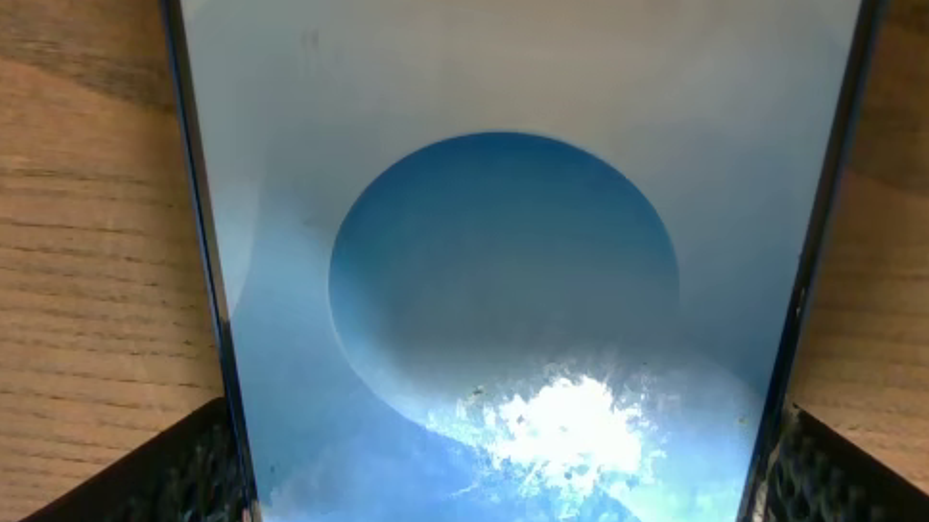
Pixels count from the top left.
<question>Operator question: how far should I jog the arm left/right and up/down to center on the phone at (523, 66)? (in metres)</question>
<answer>0.002 metres to the right, 0.058 metres up</answer>
